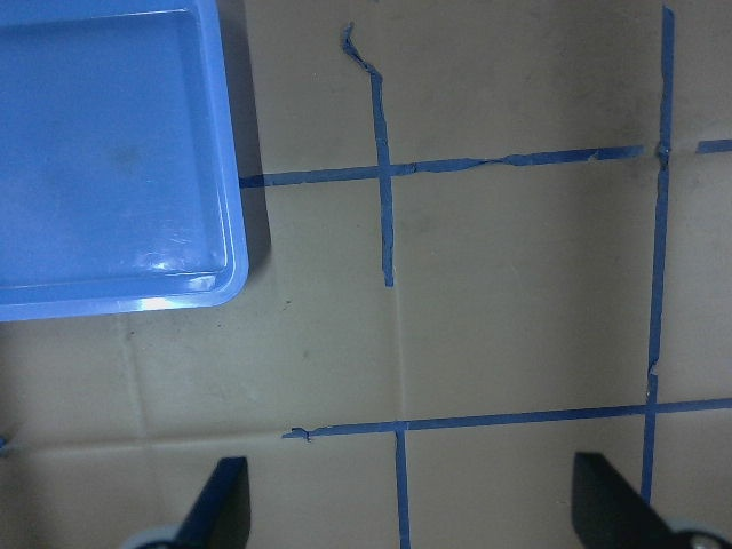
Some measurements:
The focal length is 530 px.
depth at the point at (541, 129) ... 440 millimeters.
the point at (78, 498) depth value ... 513 millimeters.
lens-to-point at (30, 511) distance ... 516 millimeters.
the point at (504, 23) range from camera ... 422 millimeters.
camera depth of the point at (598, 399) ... 492 millimeters.
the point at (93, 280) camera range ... 465 millimeters.
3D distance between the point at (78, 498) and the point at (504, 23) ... 578 millimeters.
